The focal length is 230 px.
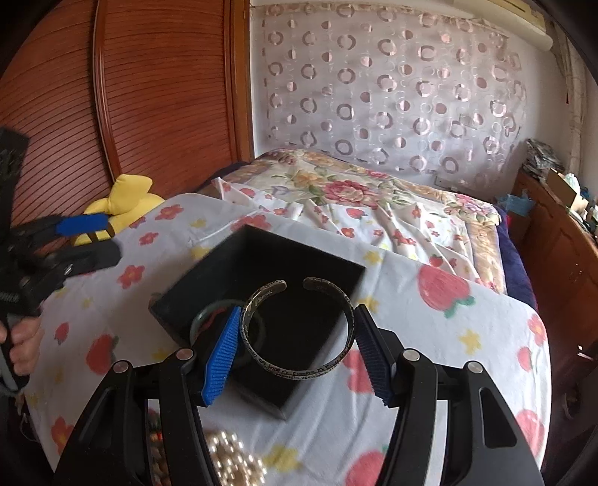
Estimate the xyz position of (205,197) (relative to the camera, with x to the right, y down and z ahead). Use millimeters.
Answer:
(-171, -101, 396)

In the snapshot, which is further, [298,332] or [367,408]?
[298,332]

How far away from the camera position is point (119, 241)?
302 millimetres

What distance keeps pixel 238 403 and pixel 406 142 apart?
197.3cm

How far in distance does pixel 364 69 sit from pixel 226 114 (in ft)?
3.83

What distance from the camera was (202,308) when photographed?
0.659ft

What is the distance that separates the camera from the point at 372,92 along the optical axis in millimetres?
1424

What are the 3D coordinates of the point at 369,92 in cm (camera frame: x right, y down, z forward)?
(56.1, -125.9, 143.6)

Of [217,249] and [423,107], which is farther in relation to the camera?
[423,107]

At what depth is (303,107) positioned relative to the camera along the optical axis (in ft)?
5.69

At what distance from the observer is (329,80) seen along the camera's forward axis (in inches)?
58.52

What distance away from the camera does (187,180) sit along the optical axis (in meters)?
0.95

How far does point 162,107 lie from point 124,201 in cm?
46.7

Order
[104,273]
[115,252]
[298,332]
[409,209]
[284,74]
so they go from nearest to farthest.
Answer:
1. [115,252]
2. [298,332]
3. [104,273]
4. [409,209]
5. [284,74]

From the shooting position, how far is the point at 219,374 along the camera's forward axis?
7.4cm

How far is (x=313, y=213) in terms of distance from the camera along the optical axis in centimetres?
82.4

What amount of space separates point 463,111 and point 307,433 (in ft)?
6.64
